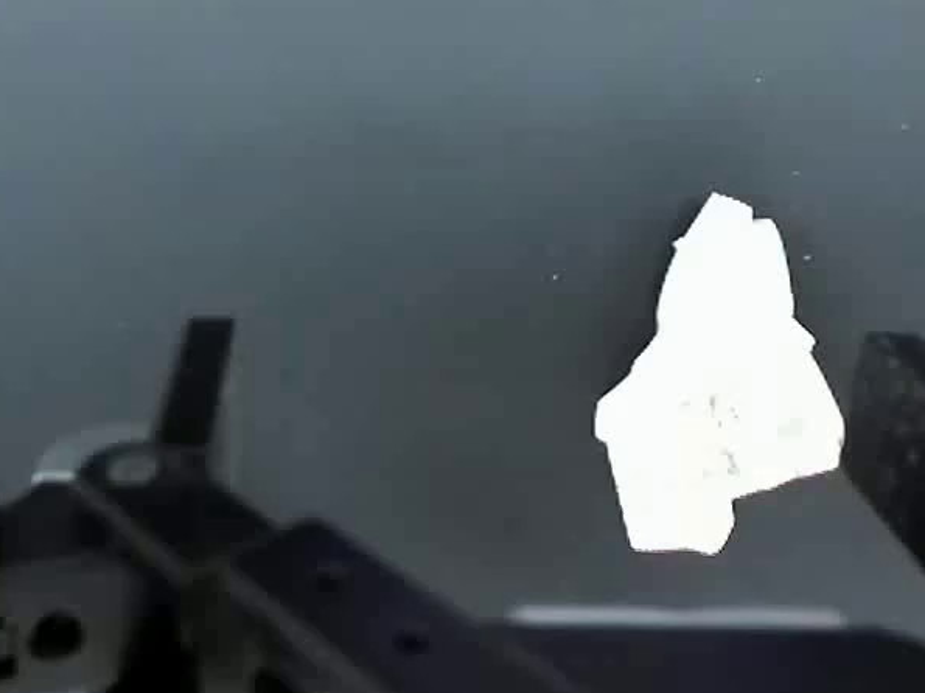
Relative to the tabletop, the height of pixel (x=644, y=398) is 0.03 m.
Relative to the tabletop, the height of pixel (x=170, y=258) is 0.00 m.
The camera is 0.56 m above the tabletop.
